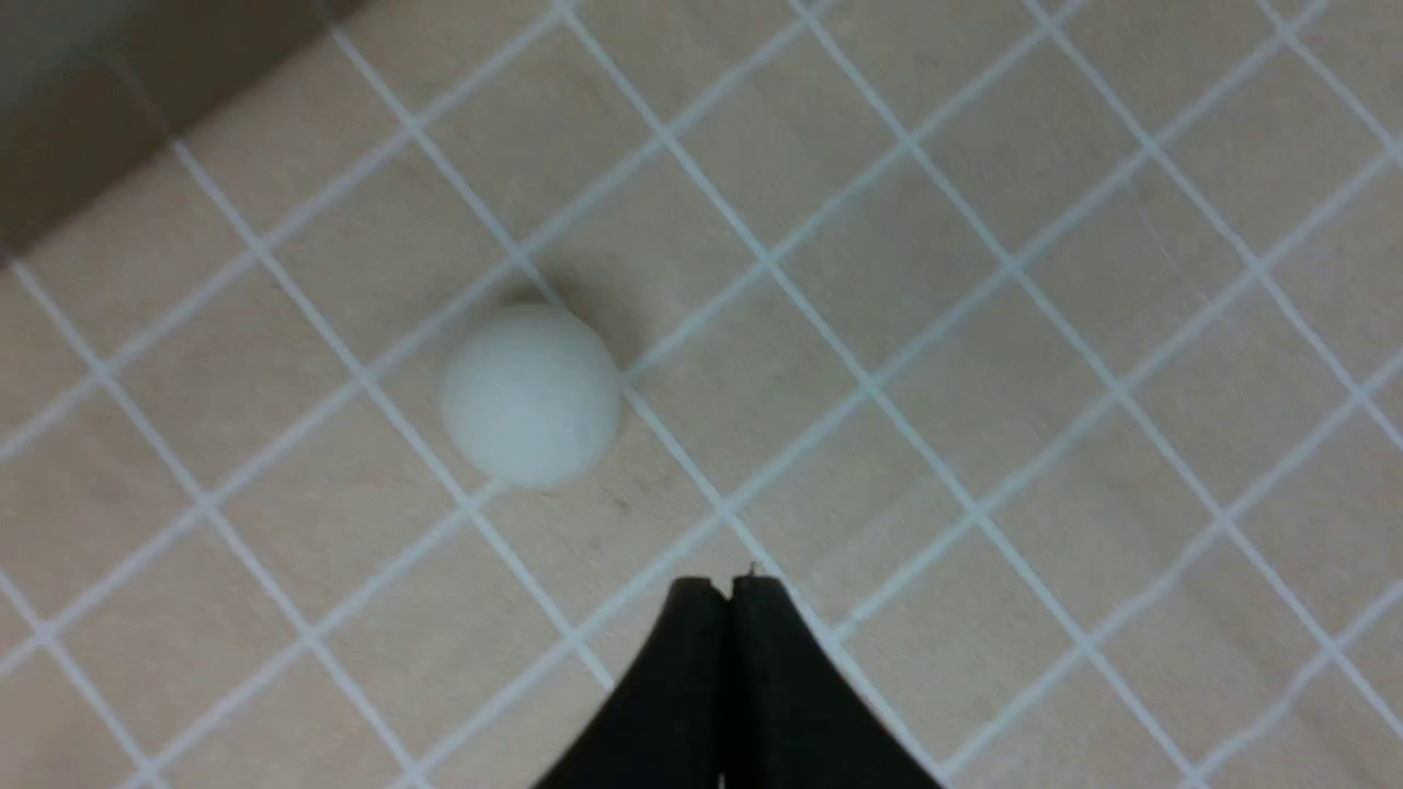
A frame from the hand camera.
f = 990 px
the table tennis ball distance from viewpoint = 0.203 meters
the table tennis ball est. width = 0.039 meters
